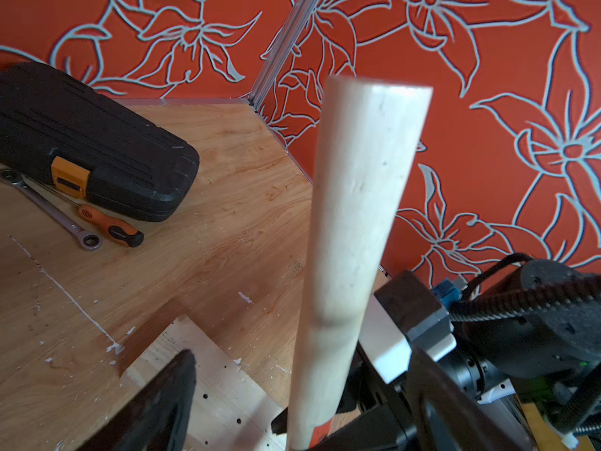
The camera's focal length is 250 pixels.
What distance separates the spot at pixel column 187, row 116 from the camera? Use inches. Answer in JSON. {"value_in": 22}
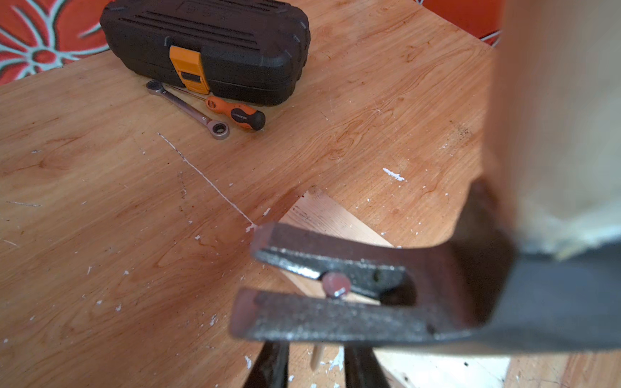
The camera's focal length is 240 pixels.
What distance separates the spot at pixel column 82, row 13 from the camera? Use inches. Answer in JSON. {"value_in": 14}
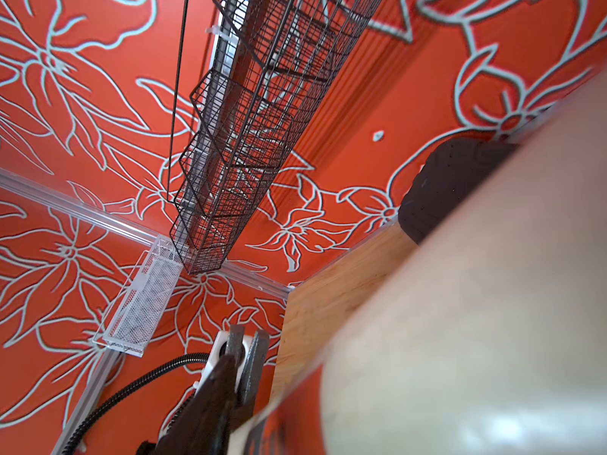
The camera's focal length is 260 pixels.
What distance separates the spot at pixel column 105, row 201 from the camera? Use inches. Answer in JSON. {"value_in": 25}
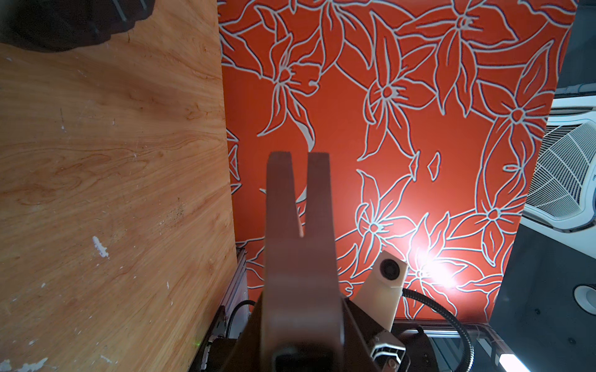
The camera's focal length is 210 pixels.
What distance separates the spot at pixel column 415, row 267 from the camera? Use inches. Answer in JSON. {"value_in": 29}
